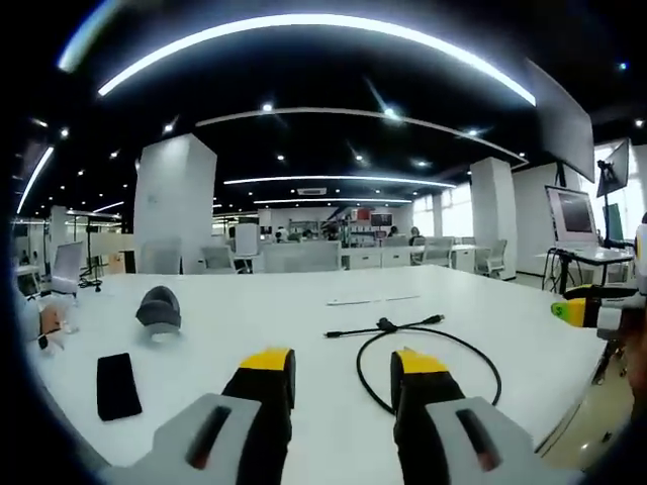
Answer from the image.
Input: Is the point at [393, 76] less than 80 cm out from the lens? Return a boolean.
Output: false
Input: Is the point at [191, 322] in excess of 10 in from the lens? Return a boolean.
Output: true
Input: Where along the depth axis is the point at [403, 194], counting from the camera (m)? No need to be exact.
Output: It's about 6.08 m away.
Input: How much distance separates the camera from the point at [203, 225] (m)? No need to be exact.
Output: I'd say 2.97 m.
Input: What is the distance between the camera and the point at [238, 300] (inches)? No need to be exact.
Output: 26 in or so.
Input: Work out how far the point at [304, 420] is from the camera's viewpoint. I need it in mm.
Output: Depth: 181 mm.
